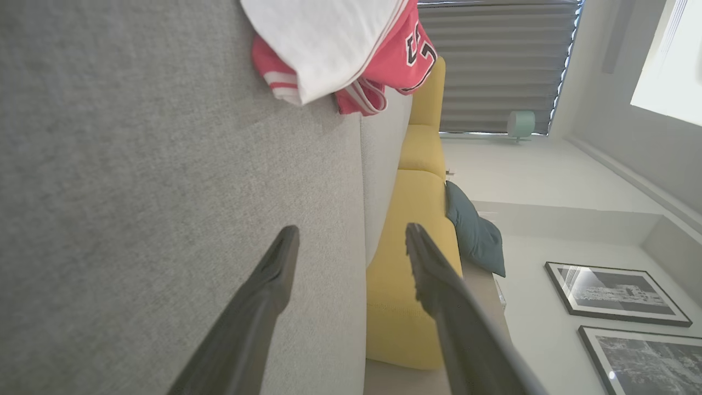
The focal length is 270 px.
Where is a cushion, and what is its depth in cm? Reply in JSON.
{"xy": [479, 236], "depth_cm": 136.3}
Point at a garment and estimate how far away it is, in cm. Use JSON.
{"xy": [398, 69], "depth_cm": 21.2}
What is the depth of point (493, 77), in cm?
322.7
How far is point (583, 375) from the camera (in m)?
1.143
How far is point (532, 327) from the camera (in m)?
1.372
